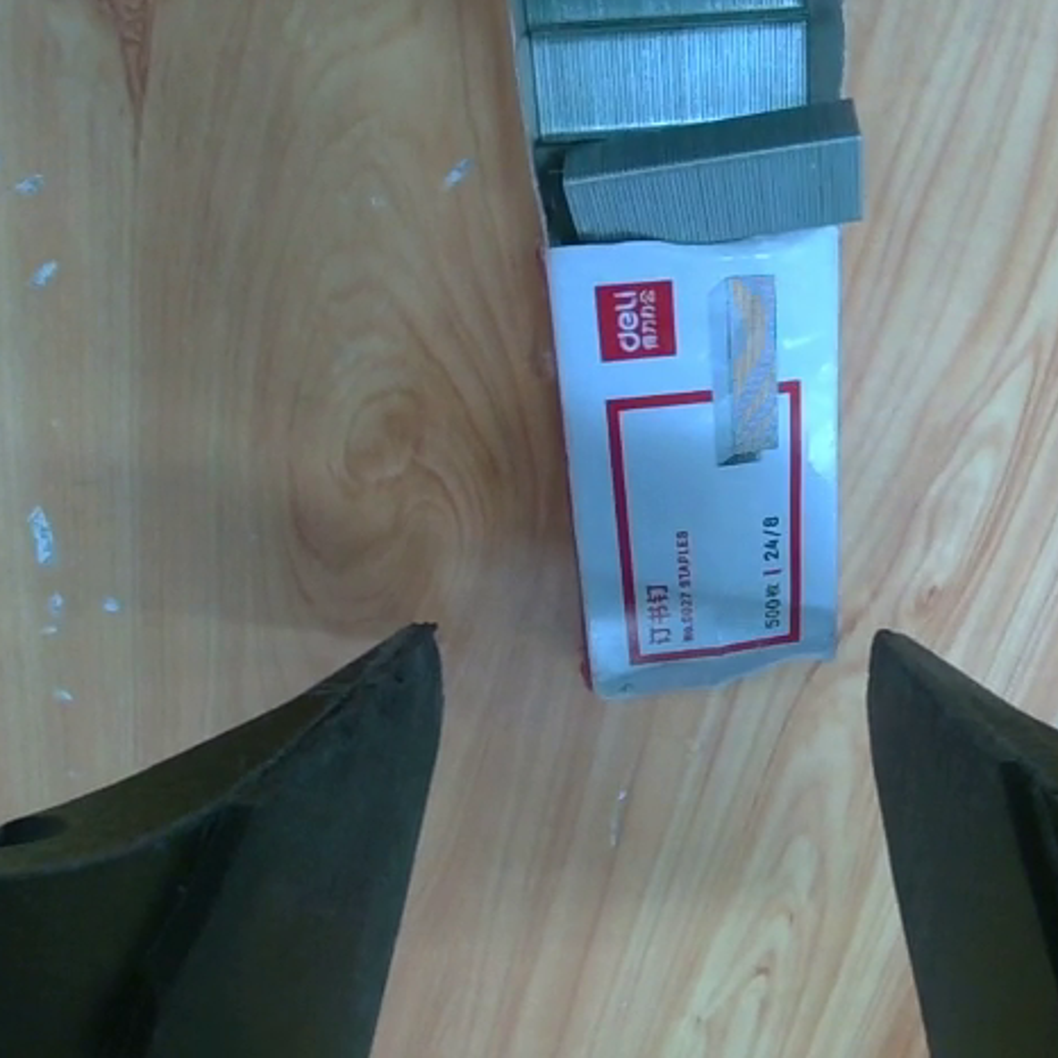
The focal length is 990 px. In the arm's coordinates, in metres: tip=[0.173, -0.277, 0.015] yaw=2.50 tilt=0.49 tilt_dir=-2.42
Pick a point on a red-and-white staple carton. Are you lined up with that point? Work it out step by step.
Red-and-white staple carton: pixel (714, 468)
Going straight down, the gripper lands at: (650, 636)
Offset right in the image ≈ 0.008 m
Offset up in the image ≈ 0.028 m
Image right, in the arm's axes = (cos(yaw), sin(yaw)) = (cos(2.50), sin(2.50)) = (-0.801, 0.598)
Image up, in the arm's axes = (-sin(yaw), cos(yaw)) = (-0.598, -0.801)
Move = offset right · image right + offset up · image up = 0.008 · (-0.801, 0.598) + 0.028 · (-0.598, -0.801) = (-0.023, -0.018) m
Target = tip + move = (0.173, -0.277) + (-0.023, -0.018) = (0.150, -0.295) m
Distance to move = √((-0.023)² + (-0.018)²) = 0.029 m
Lined up (within 0.02 m)? 0.029 ≥ 0.02, so no
